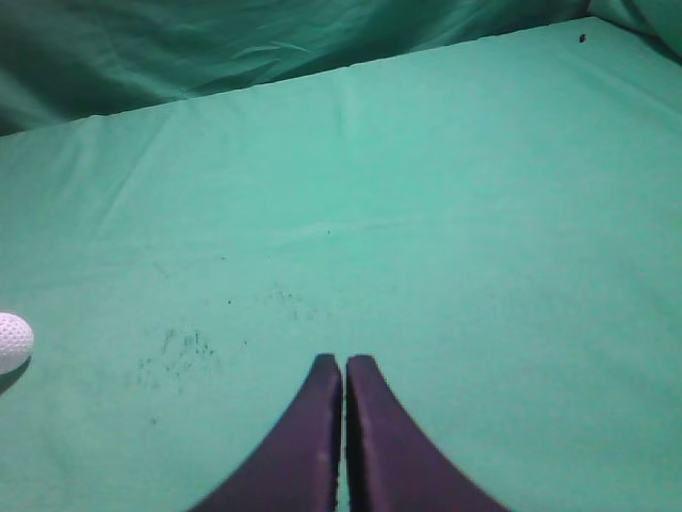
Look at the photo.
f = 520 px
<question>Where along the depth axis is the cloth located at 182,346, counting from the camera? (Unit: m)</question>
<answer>It's 0.339 m away.</answer>
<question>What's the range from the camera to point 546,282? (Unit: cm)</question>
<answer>The camera is 31.3 cm from point 546,282.</answer>
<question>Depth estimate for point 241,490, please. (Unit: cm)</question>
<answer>About 6.7 cm.</answer>
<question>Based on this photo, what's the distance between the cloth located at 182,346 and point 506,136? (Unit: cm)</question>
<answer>Approximately 31.3 cm.</answer>
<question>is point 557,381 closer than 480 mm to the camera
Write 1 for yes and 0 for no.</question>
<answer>1</answer>
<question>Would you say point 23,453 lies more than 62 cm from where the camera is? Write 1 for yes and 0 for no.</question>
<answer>0</answer>
